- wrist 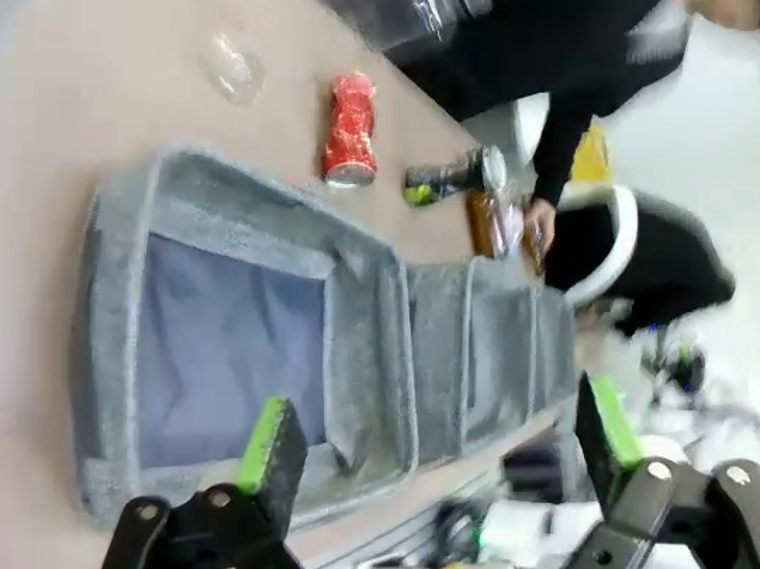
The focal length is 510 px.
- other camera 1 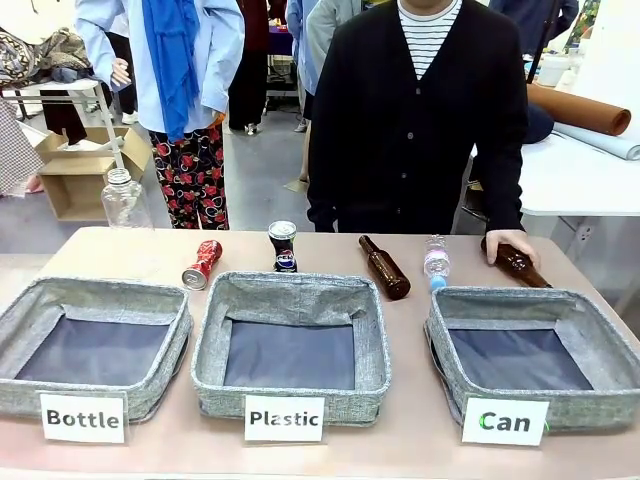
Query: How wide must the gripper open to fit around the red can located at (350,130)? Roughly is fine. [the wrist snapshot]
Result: 47 millimetres.
